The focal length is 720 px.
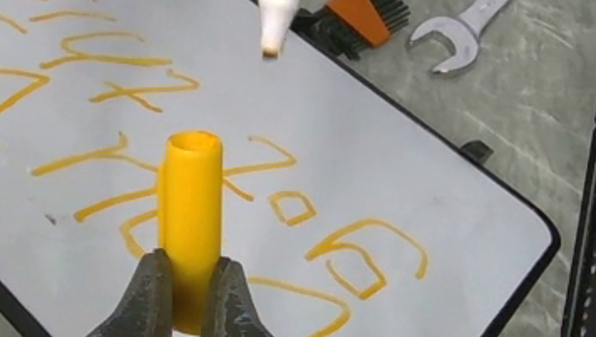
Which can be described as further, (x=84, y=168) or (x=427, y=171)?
(x=427, y=171)

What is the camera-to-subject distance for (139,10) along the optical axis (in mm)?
424

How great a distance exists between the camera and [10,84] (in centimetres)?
32.2

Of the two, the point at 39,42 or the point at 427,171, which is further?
the point at 427,171

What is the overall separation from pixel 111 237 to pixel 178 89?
4.74 inches

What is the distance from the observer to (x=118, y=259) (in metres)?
0.27

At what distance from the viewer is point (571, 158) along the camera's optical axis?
19.72 inches

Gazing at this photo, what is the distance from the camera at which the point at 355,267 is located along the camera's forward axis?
1.070 ft

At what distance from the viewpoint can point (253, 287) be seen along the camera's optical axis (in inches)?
11.41

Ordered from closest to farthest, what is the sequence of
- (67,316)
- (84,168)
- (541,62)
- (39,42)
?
(67,316)
(84,168)
(39,42)
(541,62)

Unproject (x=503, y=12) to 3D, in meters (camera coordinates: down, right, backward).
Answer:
(-0.115, 0.150, -0.555)

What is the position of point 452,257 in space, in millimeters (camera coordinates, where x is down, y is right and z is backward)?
(44, 75, -365)

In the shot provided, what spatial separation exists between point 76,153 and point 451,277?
0.18 metres

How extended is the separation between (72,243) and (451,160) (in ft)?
0.83

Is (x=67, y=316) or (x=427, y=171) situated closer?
(x=67, y=316)

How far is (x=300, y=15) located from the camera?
0.50m

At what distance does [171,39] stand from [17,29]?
0.294 ft

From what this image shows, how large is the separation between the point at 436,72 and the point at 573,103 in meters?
0.10

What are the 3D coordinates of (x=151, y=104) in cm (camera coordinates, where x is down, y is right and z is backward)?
(-3.1, -7.3, -35.6)

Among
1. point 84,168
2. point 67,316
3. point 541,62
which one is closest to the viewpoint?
point 67,316

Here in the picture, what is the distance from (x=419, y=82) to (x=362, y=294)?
0.786ft

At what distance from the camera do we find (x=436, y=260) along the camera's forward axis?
357 mm

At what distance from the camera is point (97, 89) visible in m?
0.35
